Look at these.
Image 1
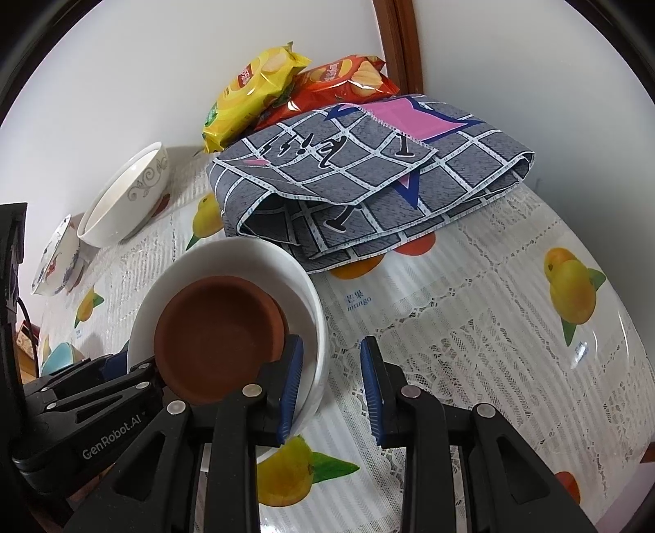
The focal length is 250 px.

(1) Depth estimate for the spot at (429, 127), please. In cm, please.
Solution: 19.2 centimeters
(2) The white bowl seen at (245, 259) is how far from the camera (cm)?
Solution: 13.3 centimeters
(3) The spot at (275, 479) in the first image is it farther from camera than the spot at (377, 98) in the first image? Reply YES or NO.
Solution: NO
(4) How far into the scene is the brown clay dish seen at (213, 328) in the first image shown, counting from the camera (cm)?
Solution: 12.5 centimeters
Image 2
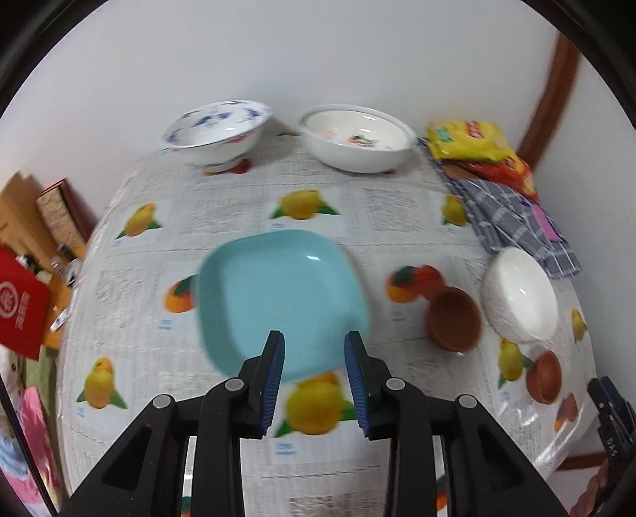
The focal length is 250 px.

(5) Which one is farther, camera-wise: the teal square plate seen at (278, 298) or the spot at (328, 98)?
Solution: the spot at (328, 98)
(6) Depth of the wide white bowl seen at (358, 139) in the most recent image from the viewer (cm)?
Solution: 40.8 centimeters
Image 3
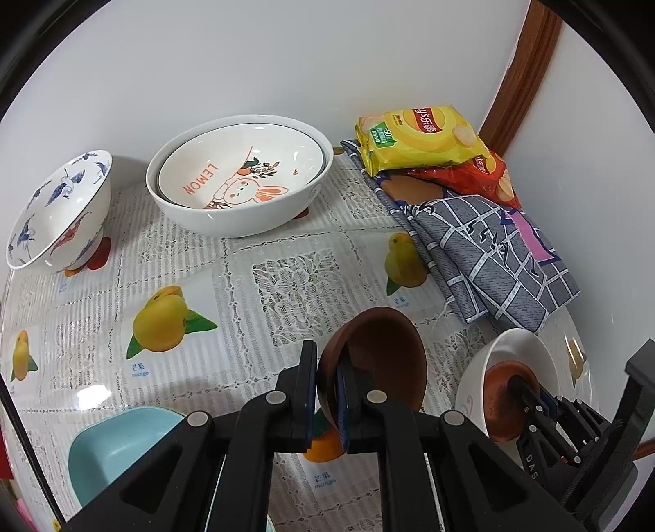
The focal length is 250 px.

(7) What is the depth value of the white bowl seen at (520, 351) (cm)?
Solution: 17.9 centimeters
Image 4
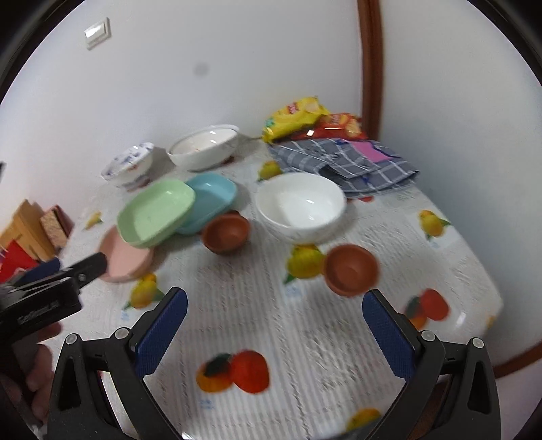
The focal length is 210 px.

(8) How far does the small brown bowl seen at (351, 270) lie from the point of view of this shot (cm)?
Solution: 25.4 centimeters
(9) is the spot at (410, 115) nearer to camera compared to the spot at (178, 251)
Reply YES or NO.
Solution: NO
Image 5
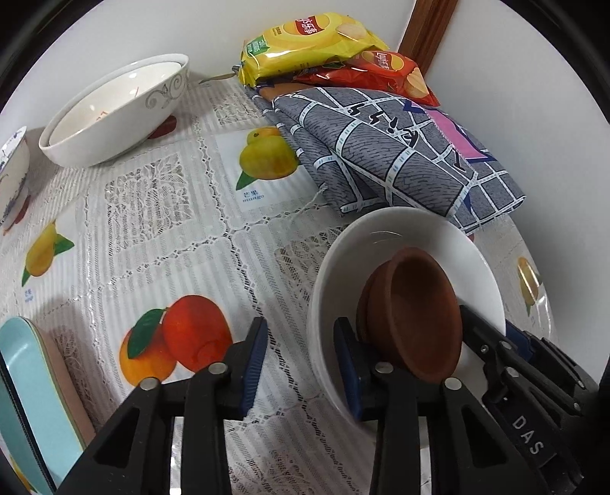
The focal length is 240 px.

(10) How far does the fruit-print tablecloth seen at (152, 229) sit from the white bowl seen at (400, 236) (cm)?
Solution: 17.1 centimeters
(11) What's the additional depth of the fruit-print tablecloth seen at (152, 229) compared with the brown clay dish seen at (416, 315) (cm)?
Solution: 3.6 centimeters
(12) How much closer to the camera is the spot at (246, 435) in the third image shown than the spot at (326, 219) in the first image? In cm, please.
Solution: 11.4 centimeters
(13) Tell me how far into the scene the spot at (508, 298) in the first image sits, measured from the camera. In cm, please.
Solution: 14.0 centimeters
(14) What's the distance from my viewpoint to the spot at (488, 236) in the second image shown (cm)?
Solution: 29.1 centimeters
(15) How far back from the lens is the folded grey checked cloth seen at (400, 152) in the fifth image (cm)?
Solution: 12.4 centimeters
